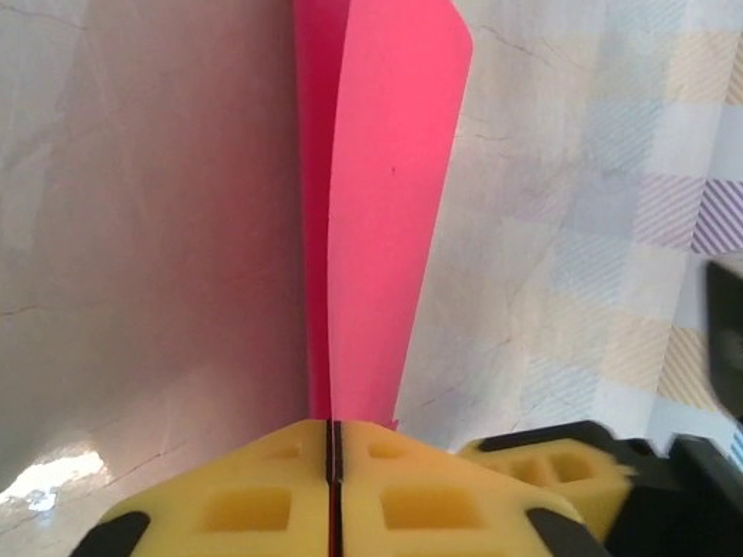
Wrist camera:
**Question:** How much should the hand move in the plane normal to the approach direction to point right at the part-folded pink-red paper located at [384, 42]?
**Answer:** It's 0.5 inches right and 2.2 inches up.

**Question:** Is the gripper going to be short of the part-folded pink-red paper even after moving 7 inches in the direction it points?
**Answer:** Nope

